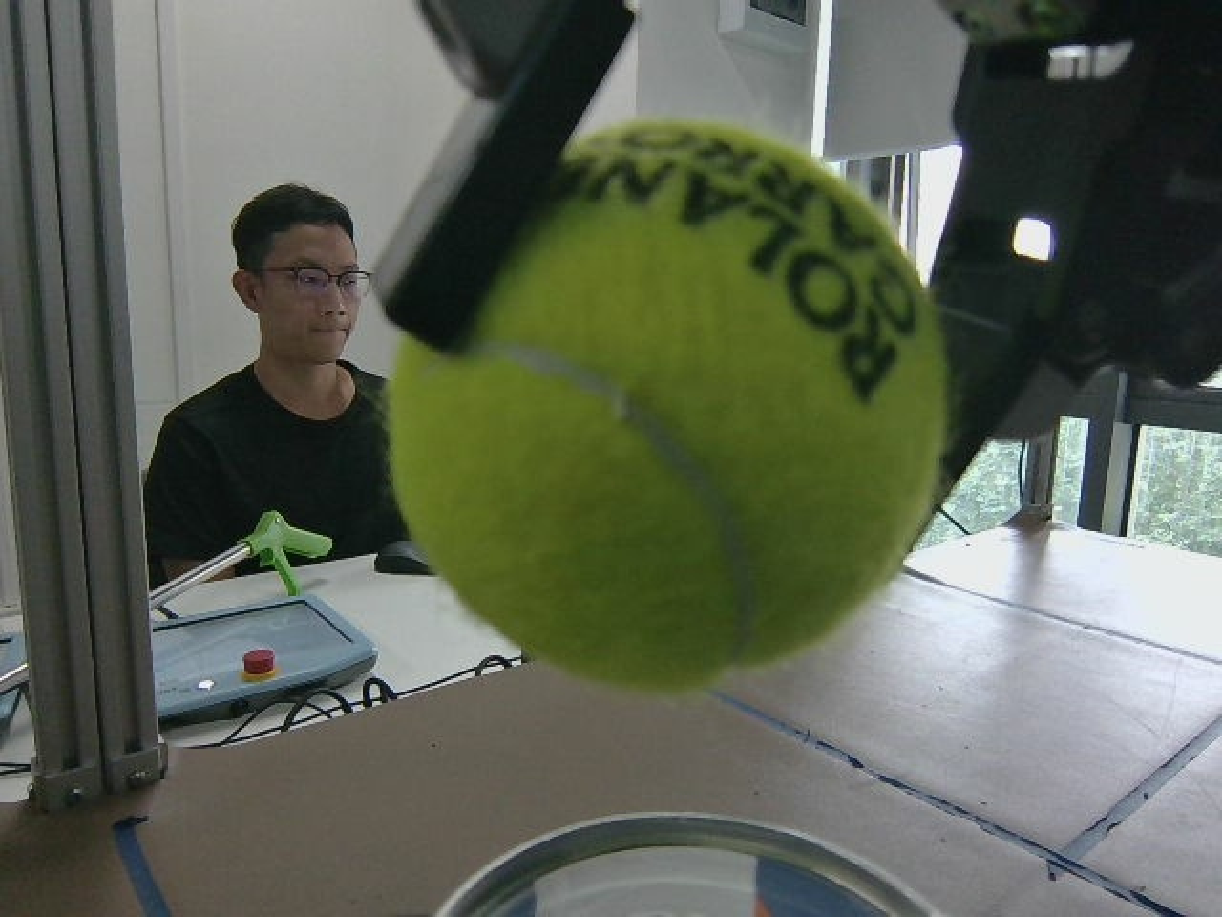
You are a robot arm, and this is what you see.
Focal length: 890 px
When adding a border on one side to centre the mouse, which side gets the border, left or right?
Left
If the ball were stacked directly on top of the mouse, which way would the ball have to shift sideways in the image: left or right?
Left
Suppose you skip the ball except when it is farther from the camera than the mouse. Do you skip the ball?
Yes
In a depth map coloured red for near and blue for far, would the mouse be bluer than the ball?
Yes
